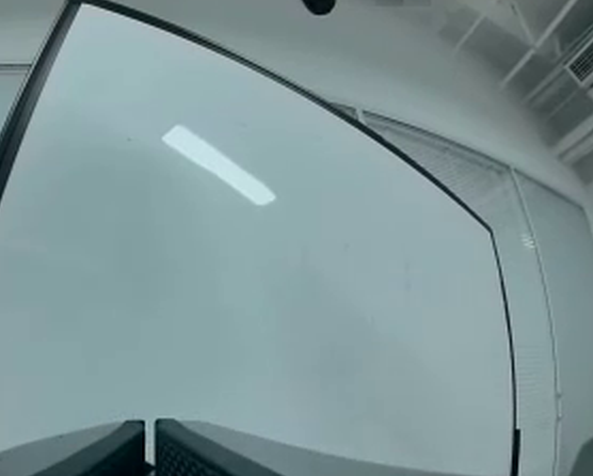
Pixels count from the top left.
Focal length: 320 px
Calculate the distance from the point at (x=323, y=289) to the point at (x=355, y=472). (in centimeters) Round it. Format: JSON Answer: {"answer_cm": 33}
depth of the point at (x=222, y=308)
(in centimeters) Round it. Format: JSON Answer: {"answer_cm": 29}
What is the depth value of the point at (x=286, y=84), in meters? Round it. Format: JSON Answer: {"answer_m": 0.53}
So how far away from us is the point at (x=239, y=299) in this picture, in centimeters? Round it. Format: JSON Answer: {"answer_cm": 31}
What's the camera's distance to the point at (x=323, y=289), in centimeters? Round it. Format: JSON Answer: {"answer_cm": 40}
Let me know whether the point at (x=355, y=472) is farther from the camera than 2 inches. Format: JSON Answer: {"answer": true}
